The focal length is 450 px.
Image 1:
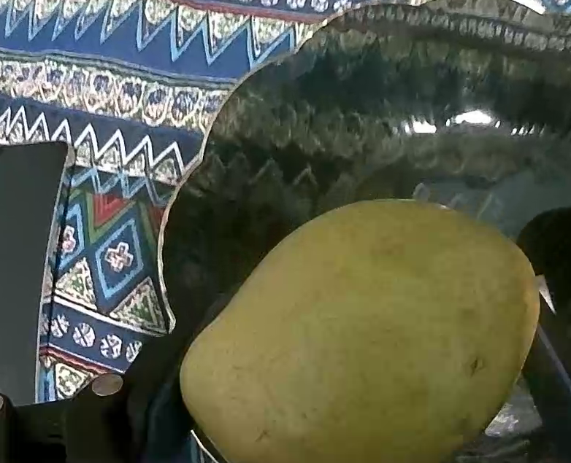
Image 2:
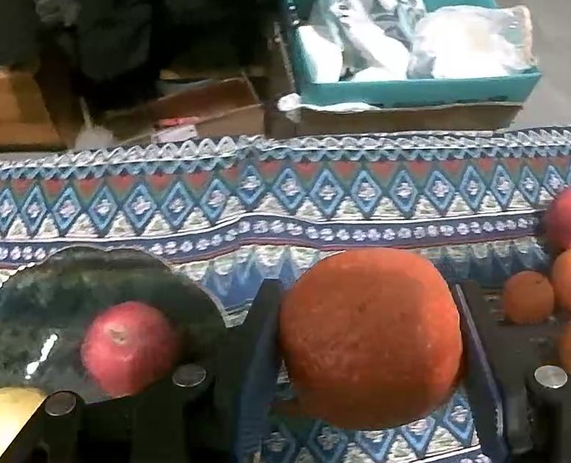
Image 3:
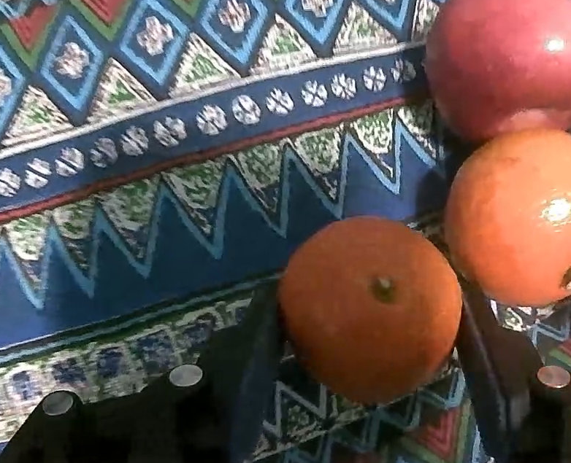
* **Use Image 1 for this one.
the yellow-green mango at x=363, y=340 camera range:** 71mm
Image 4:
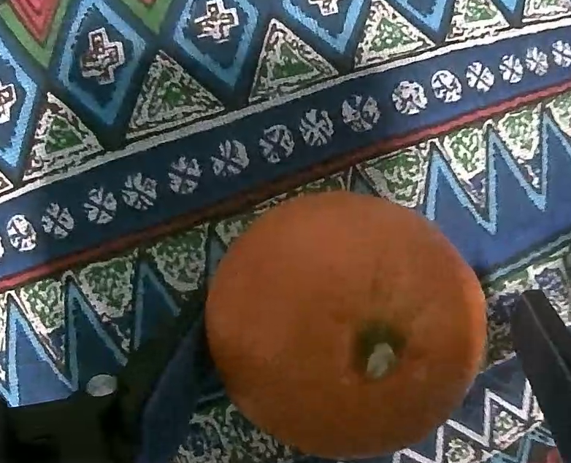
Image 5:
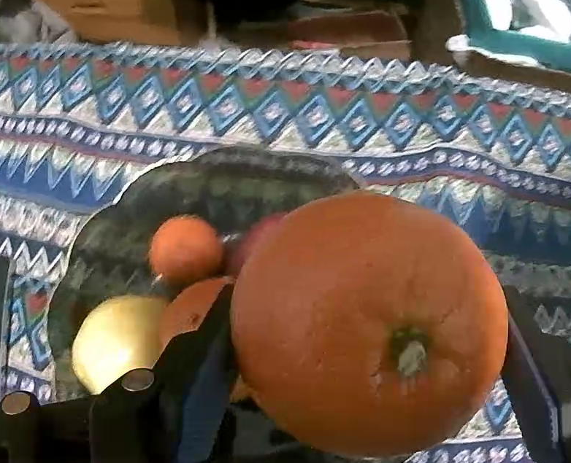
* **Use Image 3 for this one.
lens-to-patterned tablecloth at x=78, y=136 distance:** 159mm
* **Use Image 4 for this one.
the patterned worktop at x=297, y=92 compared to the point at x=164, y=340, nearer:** The point at x=164, y=340
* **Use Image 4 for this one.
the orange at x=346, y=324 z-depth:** 81mm
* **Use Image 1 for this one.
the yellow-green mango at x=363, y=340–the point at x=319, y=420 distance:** 15mm
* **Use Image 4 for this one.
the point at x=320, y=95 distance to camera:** 131mm
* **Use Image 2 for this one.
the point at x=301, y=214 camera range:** 374mm
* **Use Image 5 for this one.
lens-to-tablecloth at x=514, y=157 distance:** 324mm
